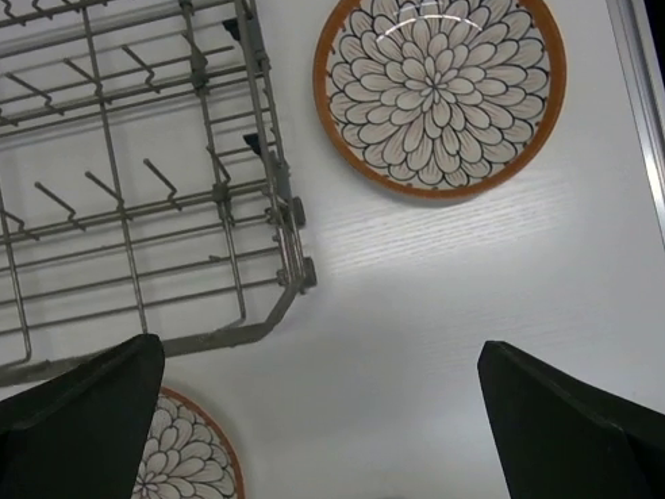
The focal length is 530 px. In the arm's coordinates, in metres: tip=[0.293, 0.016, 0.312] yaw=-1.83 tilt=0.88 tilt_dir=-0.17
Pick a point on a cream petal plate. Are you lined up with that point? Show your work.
Cream petal plate: pixel (441, 60)
Spot straight below the gripper: (358, 306)
Gap right in the image ≈ 0.075 m
Gap up in the image ≈ 0.216 m
Image right, in the arm's axes = (cos(yaw), sin(yaw)) = (cos(-1.83), sin(-1.83)) = (-0.256, -0.967)
Image up, in the arm's axes = (-sin(yaw), cos(yaw)) = (0.967, -0.256)
Move = gap right × image right + gap up × image up = 0.075 × (-0.256, -0.967) + 0.216 × (0.967, -0.256) = (0.190, -0.128) m
Goal = tip + move = (0.293, 0.016) + (0.190, -0.128) = (0.483, -0.112) m
Length of the move = √(0.190² + (-0.128)²) = 0.229 m
Lined up (within 0.02 m)? 0.229 ≥ 0.02, so no
